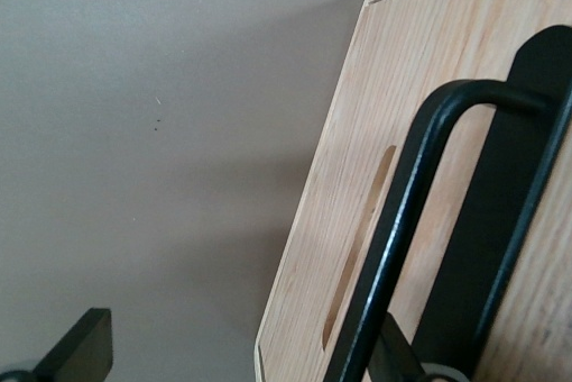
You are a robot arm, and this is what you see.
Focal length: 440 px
Q: teleop check: sideways distance from claw to the handle @ (399, 217)? (in centimetres) Reply in plain English.
A: My estimate is 4.7 cm right.
